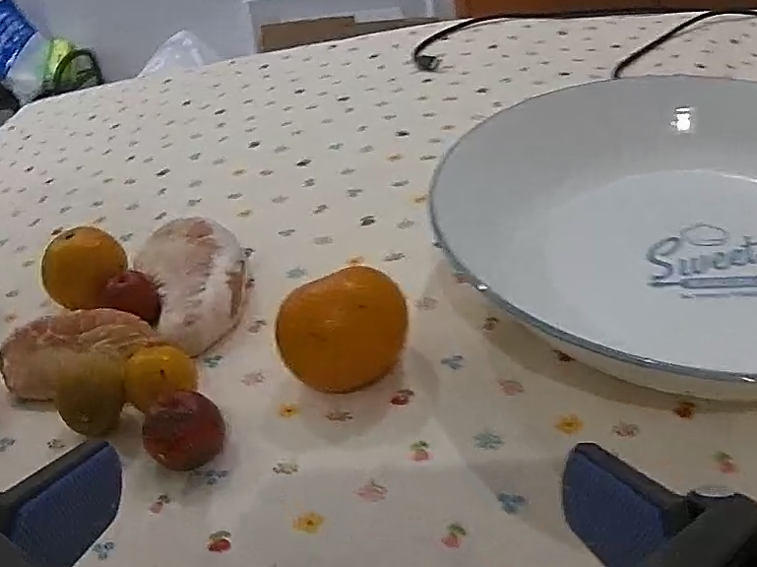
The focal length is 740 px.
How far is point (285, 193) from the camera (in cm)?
37.0
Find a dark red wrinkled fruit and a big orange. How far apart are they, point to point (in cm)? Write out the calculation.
Dark red wrinkled fruit: pixel (183, 428), depth ≈ 21.7 cm
Big orange: pixel (343, 326), depth ≈ 22.3 cm
Offset across the image ≈ 5.8 cm
Depth offset = 22.3 - 21.7 = 0.6 cm
Distance = sqrt(offset across the image^2 + depth offset^2) = sqrt(5.8^2 + 0.6^2) = 5.8 cm
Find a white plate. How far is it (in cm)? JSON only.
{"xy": [703, 237], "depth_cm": 26.3}
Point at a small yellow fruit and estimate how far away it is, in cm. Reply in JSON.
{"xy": [157, 370], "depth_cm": 23.5}
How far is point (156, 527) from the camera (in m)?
0.203
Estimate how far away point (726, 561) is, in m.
0.070
